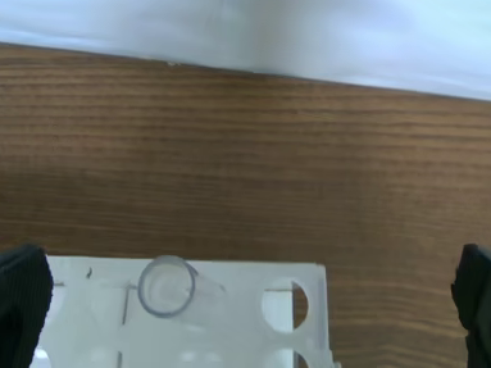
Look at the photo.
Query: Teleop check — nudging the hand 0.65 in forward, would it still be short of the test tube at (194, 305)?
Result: yep
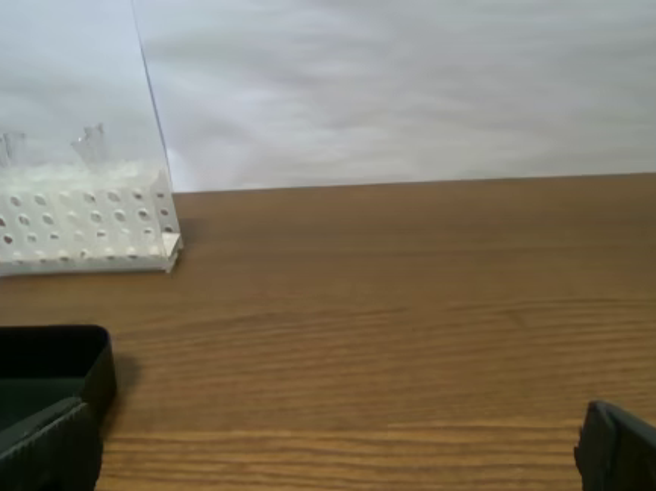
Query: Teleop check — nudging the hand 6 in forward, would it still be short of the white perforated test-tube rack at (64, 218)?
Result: yep
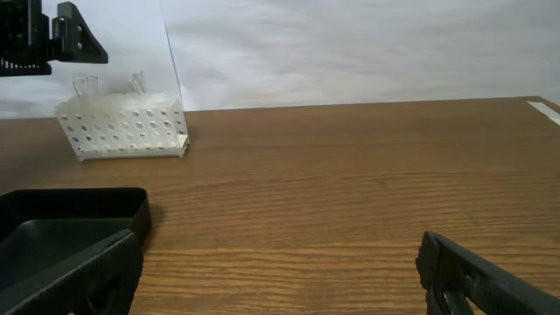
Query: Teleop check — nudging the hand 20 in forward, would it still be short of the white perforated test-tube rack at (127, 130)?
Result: nope
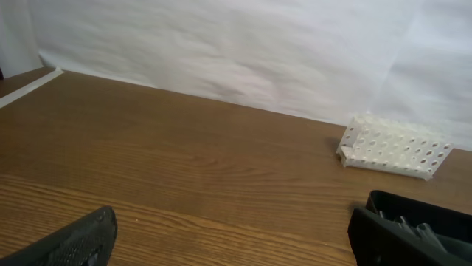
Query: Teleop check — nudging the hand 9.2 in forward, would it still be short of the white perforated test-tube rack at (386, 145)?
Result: yep
